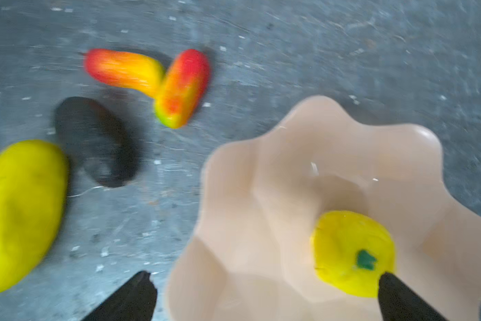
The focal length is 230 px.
To center the fruit bowl at pixel 247,297 on the gripper's axis, what sideways and vertical motion is required? Answer in inches. Digits only. Use signs: + is left and down.
Answer: +0.7, +4.4
Which horizontal and vertical shift centers the end effector on the black-brown oval fruit at pixel 92,134? Answer in inches. Digits only. Positive means left and down.
Answer: +6.1, -0.2
Left of the end effector or right of it, where's the round yellow fruit at pixel 19,193?
Answer: left
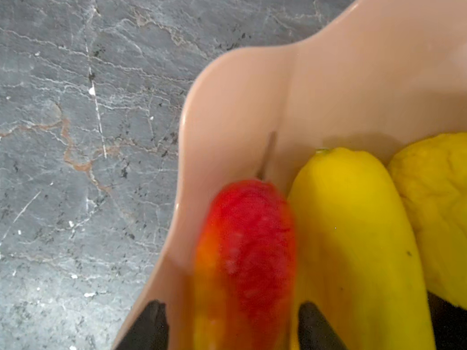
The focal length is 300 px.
To center the fruit bowl at pixel 432,59 on the gripper's axis, what sideways and vertical motion is required? Answer in inches. Digits only. Use signs: + is left and down.
Answer: -3.4, -2.3
Left of the end effector or right of it, where's the long yellow fruit at pixel 360,278?
Answer: right
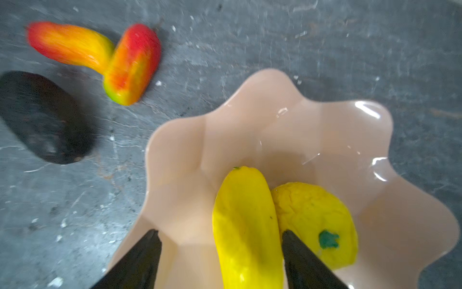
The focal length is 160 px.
To center the fruit bowl at pixel 321,143 on the gripper's axis, what sideways and vertical motion is required? Answer in inches. Digits only. Count left and down as positive.
Answer: -3.8, -0.6
Left of the end effector or right of it, where's the round yellow fruit at pixel 311,213?
Answer: right
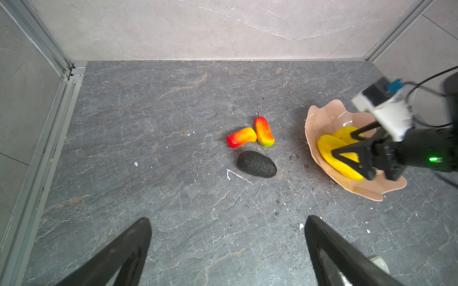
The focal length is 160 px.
Left of the end effector or right of it, where's the round yellow fruit at pixel 328,142?
Answer: right
